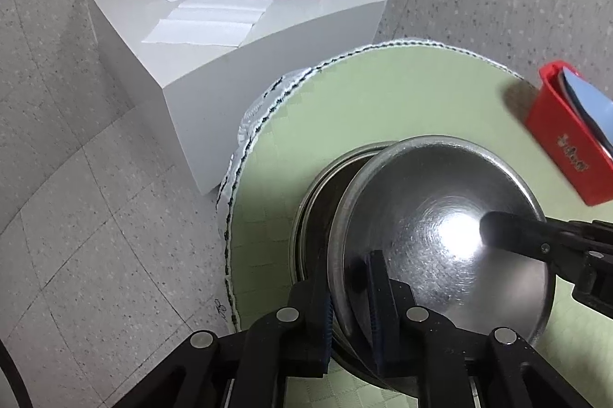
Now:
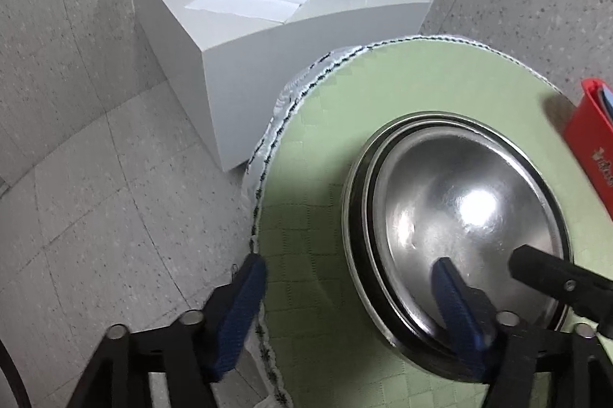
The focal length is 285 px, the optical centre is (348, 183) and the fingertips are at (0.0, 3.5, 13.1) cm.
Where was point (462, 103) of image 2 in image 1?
[420, 107]
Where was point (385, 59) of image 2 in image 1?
[335, 78]
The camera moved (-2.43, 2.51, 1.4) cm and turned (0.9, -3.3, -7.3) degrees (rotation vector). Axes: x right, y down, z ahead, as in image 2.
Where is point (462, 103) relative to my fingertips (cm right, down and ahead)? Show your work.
Match in image 1: (420, 107)
Lens distortion: too large to triangulate
Estimated depth ≈ 29.7 cm
Right of the camera ≈ 13.0 cm
Down from the camera ≈ -9.1 cm
Offset = (right, down, depth) − fingertips = (13.0, -9.1, 29.7) − (0.0, 3.5, 13.1) = (13.0, -12.6, 16.6) cm
Is that point where the fingertips would close? no
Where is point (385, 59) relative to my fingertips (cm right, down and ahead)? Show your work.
Match in image 1: (335, 78)
Lens distortion: too large to triangulate
Estimated depth ≈ 29.9 cm
Right of the camera ≈ 4.2 cm
Down from the camera ≈ -14.0 cm
Offset = (right, down, depth) − fingertips = (4.2, -14.0, 29.9) − (0.0, 3.5, 13.1) = (4.2, -17.5, 16.8) cm
Is that point where the fingertips would close? no
